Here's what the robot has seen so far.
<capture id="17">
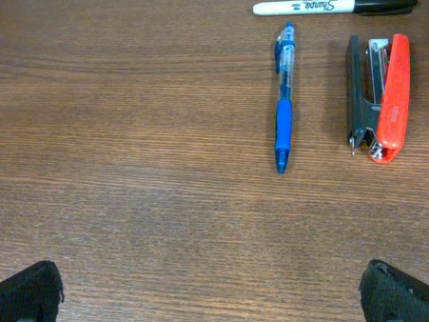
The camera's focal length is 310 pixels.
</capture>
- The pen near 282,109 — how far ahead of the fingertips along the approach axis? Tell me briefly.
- Around 0.143 metres forward.
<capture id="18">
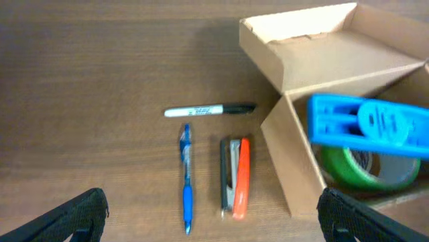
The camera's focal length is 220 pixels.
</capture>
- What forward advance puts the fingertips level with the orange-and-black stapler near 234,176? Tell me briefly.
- The orange-and-black stapler near 234,176: 0.155 metres.
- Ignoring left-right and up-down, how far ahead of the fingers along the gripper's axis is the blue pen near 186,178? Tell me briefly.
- Approximately 0.157 metres.
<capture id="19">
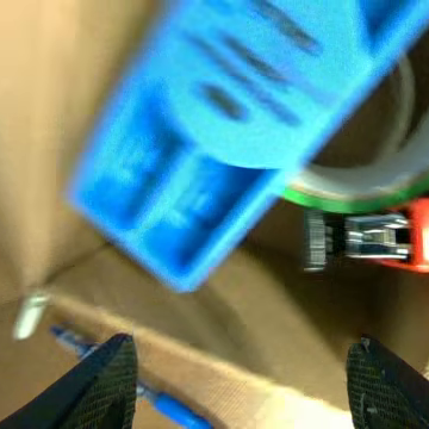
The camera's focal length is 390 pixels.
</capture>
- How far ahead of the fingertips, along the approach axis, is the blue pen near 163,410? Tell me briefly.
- Approximately 0.106 metres.
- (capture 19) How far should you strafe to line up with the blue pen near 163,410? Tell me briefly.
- 0.057 metres left.
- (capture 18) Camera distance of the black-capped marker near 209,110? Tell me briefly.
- That's 0.328 metres.
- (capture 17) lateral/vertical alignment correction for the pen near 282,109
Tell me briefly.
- The offset is 0.048 metres right and 0.013 metres up.
